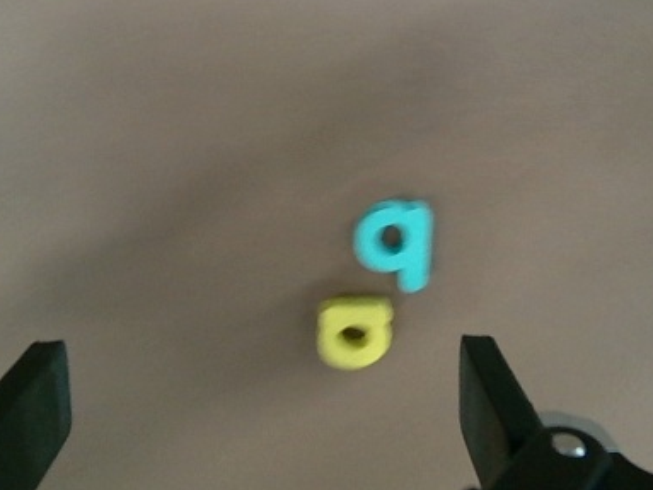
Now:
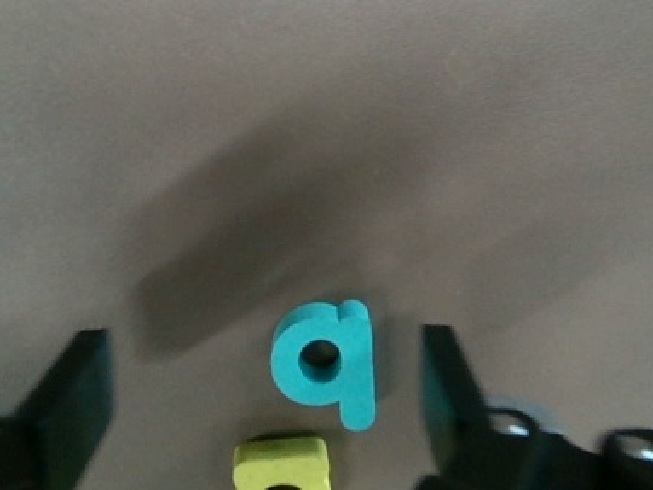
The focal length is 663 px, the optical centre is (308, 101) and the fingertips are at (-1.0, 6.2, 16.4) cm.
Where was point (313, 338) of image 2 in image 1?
[386, 223]
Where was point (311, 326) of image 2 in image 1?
[383, 215]
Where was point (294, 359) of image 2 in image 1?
[369, 237]
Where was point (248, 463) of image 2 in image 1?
[331, 309]
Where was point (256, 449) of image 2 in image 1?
[338, 301]
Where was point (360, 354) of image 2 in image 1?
[418, 236]
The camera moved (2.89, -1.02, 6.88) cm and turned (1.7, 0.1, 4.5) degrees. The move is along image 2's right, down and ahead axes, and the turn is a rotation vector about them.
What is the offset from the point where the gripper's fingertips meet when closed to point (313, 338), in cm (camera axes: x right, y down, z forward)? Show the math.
Same point in image 1: (386, 223)
Lens distortion: small
Corrected for the turn = (386, 223) rotated by (-1.7, -0.1, -4.5) degrees = (395, 237)
Shift in y = 237 - 338 = -101 px
Pixels from centre = 237 - 101 = 136 px
Depth = (focal length * move down - pixels from centre * move ahead) / shift = (663 * (-1.02) - 136 * 6.88) / (-101) = (-676.26 - 935.68) / (-101) = -1611.94 / (-101) = 16.0 cm
Right of the camera = (x - centre x) * depth / focal length = (313 - 308) * 16.0 / 663 = 0.1 cm
Down from the camera = (y - centre y) * depth / focal length = (338 - 101) * 16.0 / 663 = 5.7 cm
From the fingertips = (right, down, depth) - fingertips = (0.1, 5.7, 16.0) - (-1.0, 6.2, 16.4) = (1.1, -0.5, -0.4) cm
Is that point where the fingertips would close? yes
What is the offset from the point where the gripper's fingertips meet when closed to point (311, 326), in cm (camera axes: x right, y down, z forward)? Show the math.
Same point in image 1: (383, 215)
Lens distortion: small
Corrected for the turn = (383, 215) rotated by (-1.7, -0.1, -4.5) degrees = (392, 229)
Shift in y = 229 - 326 = -97 px
Pixels from centre = 229 - 101 = 128 px
Depth = (focal length * move down - pixels from centre * move ahead) / shift = (663 * (-1.02) - 128 * 6.88) / (-97) = (-676.26 - 880.64) / (-97) = -1556.9 / (-97) = 16.1 cm
Right of the camera = (x - centre x) * depth / focal length = (311 - 308) * 16.1 / 663 = 0.1 cm
Down from the camera = (y - centre y) * depth / focal length = (326 - 101) * 16.1 / 663 = 5.5 cm
From the fingertips = (right, down, depth) - fingertips = (0.1, 5.5, 16.1) - (-1.0, 6.2, 16.4) = (1.1, -0.7, -0.3) cm
Is that point where the fingertips would close? yes
